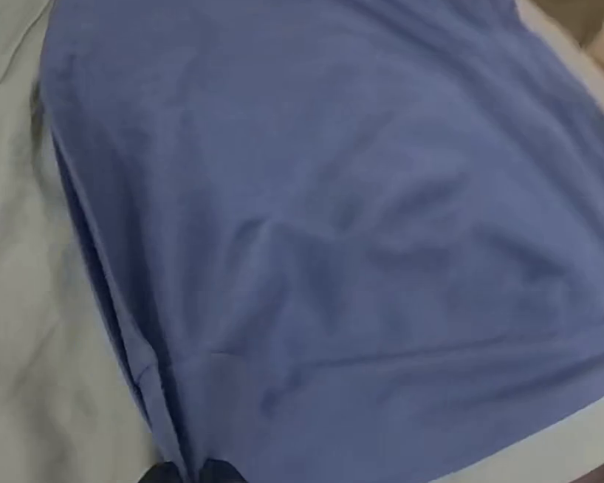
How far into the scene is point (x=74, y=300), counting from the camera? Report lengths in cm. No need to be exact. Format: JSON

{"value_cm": 14}

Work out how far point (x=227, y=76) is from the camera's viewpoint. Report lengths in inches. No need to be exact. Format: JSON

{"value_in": 10}

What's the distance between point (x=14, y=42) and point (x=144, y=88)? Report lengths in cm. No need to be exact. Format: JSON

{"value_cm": 11}

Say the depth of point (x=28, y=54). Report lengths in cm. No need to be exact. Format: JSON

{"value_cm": 21}

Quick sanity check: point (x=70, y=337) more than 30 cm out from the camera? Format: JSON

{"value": false}

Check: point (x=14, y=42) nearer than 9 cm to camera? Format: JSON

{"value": false}

